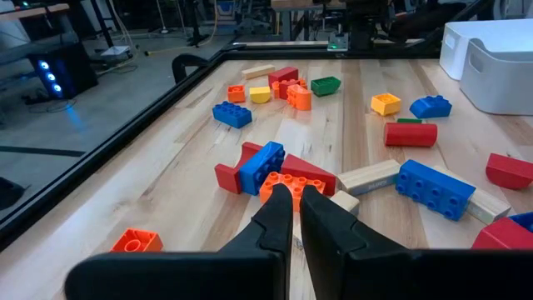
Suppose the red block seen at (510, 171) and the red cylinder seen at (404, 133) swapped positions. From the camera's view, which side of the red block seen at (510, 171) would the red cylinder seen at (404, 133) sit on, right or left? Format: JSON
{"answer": "right"}
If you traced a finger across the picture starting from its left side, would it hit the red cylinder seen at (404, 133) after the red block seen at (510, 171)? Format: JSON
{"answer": "no"}
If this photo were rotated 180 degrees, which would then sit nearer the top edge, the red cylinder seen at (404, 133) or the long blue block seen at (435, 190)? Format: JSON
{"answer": "the long blue block"}
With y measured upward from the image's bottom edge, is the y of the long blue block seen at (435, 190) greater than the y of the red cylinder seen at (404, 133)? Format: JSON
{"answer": "no"}
